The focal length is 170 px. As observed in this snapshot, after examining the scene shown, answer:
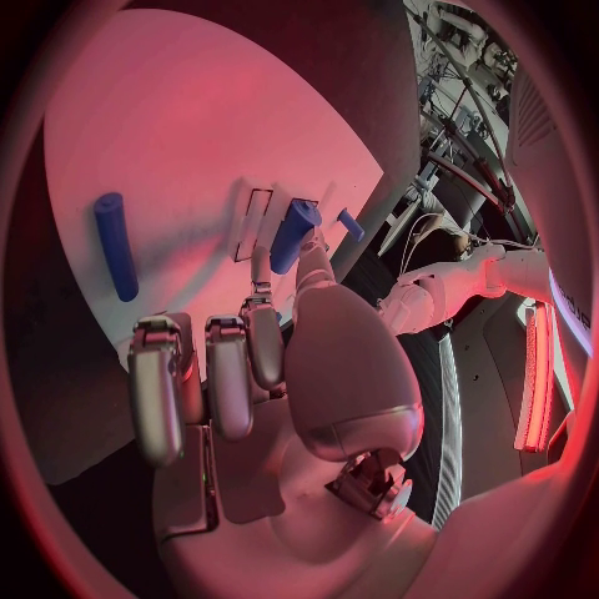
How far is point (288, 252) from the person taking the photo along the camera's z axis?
0.150 m

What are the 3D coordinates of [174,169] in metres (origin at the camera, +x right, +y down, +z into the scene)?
(-0.063, -0.054, 0.064)

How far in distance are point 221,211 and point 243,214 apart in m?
0.016

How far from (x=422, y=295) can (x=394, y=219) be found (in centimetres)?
136.7

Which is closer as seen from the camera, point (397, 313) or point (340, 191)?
point (340, 191)

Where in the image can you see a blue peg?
(293, 233)

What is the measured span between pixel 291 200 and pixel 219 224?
0.057 m

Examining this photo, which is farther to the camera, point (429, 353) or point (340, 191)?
point (429, 353)

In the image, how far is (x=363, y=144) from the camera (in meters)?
0.162

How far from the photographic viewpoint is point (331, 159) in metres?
0.146

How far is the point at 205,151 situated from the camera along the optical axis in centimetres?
7.1

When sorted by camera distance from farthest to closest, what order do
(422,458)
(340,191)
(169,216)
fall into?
(422,458)
(340,191)
(169,216)

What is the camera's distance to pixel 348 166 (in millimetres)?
173

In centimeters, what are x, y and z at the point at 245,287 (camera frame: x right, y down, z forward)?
(-6.0, -1.1, 19.7)

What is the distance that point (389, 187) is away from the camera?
349mm

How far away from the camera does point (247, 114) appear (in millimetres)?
71

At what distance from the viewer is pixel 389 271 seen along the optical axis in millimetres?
2156

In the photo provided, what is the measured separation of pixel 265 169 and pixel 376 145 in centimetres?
18.3
